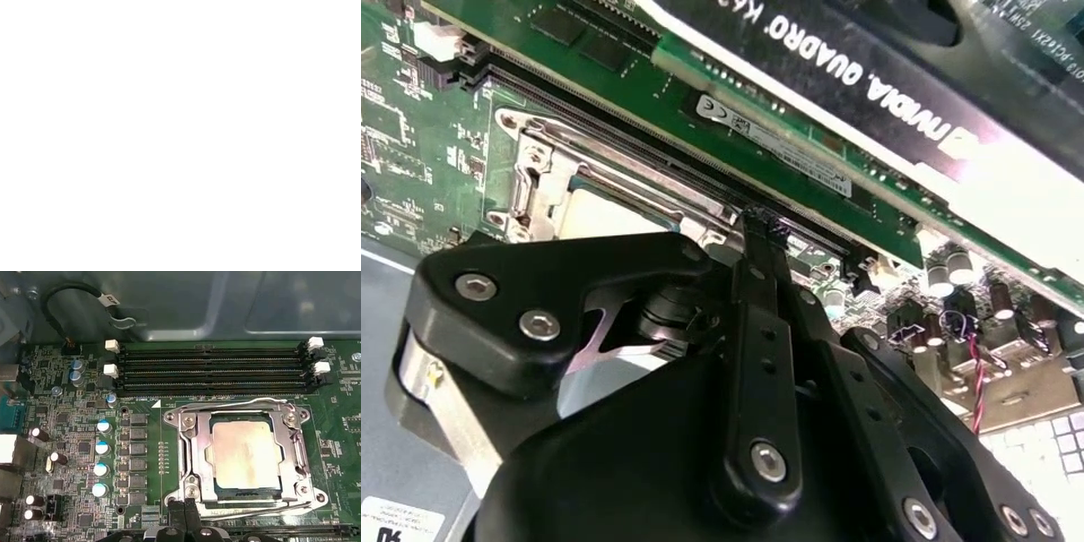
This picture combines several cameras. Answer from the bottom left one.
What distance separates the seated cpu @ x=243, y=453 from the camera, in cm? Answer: 17.9 centimetres
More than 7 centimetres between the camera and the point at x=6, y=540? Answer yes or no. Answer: Yes
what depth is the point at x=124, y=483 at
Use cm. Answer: 17.4 centimetres
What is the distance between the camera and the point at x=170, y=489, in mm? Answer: 176 millimetres
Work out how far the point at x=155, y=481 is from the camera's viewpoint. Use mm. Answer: 177 millimetres
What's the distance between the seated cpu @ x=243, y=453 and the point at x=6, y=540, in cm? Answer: 15.2 centimetres
